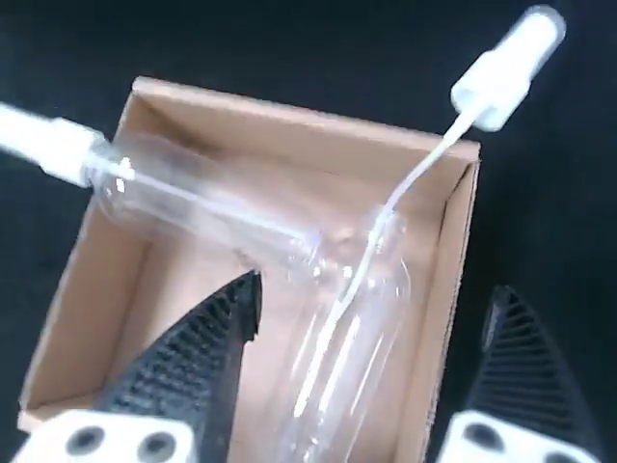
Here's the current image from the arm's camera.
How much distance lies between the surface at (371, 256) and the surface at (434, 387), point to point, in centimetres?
7.0 centimetres
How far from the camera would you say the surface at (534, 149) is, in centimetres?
21.0 centimetres
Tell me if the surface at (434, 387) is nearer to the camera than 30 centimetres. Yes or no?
yes
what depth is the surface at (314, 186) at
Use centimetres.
22.6 centimetres
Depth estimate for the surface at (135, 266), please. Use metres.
0.232 metres
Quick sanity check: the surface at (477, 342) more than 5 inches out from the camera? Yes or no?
yes
